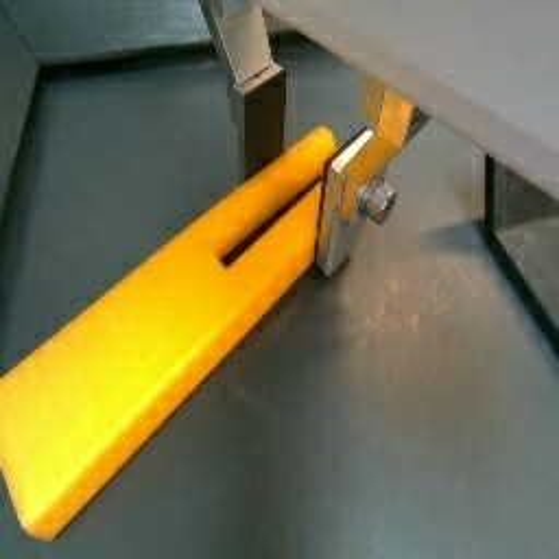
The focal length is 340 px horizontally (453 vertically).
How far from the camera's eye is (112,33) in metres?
0.205

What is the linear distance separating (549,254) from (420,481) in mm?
96

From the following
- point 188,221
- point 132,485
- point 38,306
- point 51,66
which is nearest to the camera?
point 132,485

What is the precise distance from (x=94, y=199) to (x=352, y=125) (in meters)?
0.138

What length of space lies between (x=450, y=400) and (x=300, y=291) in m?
0.061

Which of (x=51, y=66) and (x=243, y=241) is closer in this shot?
(x=243, y=241)

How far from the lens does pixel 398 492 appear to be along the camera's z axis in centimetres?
10.4

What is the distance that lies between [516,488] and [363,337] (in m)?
0.058

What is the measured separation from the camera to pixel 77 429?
94mm

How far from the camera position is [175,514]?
0.099 metres

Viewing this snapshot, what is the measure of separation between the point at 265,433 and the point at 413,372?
5.6 centimetres

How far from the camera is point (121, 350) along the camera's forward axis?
0.104m

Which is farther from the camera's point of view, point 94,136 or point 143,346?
point 94,136

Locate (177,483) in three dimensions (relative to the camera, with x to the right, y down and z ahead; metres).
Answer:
(-0.029, 0.046, 0.103)

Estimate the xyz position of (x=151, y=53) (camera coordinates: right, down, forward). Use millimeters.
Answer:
(-77, -108, 214)

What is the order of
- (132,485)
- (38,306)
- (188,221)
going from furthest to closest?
(188,221) > (38,306) > (132,485)

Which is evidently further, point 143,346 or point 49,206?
point 49,206

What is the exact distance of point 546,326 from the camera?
130mm

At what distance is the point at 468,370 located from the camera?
0.405 feet

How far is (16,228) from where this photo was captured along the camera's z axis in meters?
0.150

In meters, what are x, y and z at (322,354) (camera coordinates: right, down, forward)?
(0.018, 0.020, 0.125)

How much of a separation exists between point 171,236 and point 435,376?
0.114 meters

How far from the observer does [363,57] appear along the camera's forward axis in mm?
66
